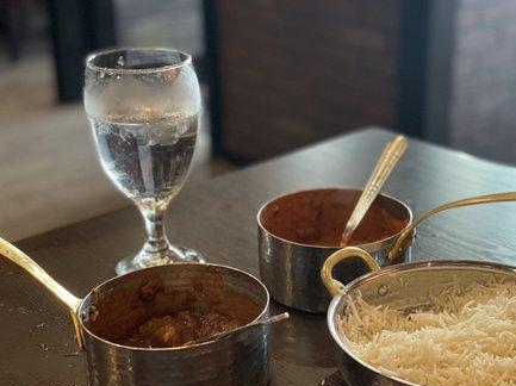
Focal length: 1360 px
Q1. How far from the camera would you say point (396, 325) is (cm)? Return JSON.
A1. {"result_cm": 85.6}

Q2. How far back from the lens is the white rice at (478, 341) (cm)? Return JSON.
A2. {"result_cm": 80.1}

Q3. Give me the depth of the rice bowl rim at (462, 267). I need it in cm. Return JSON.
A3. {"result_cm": 88.4}

